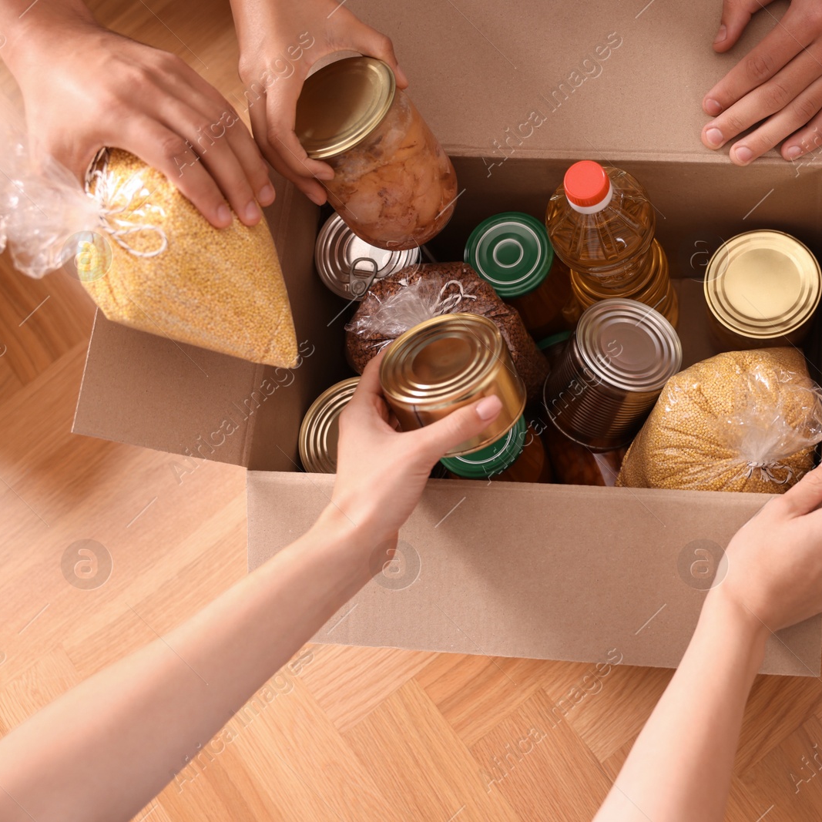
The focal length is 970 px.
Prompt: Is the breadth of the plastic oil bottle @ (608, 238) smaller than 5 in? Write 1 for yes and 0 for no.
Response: 1

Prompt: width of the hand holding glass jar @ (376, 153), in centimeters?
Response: I'd say 7.2 cm.

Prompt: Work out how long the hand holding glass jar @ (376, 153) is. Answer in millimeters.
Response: About 124 mm.

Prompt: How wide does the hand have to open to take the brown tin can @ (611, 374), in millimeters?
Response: About 72 mm.

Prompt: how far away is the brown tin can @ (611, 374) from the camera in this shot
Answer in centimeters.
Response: 66.8 cm or so.

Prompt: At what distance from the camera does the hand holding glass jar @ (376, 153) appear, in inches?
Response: Estimated at 23.2 in.

